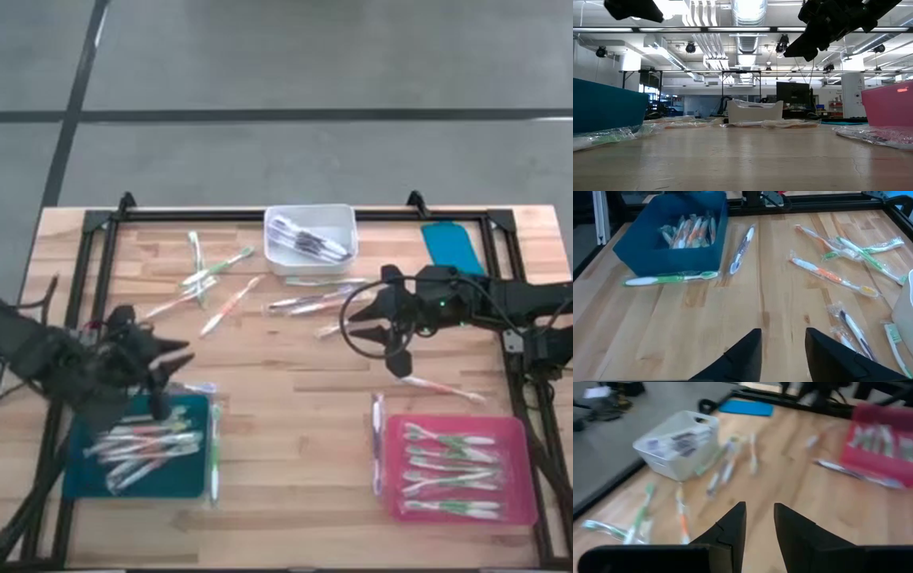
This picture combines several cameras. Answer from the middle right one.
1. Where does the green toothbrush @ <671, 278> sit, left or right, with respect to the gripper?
Left
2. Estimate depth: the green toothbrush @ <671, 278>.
15.7 inches
